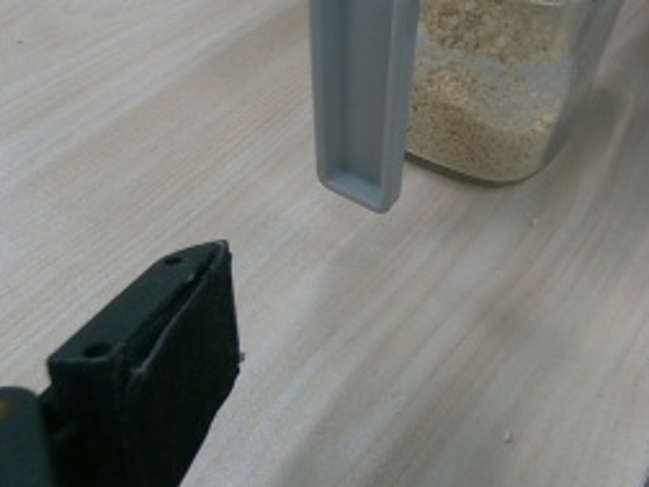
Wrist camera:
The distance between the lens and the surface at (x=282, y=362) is 6 in.
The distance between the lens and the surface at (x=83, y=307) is 6 in.
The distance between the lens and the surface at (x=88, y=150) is 8 in.
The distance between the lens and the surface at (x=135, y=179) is 7 in.
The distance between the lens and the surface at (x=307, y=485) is 5 in.
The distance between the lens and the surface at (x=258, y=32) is 9 in.
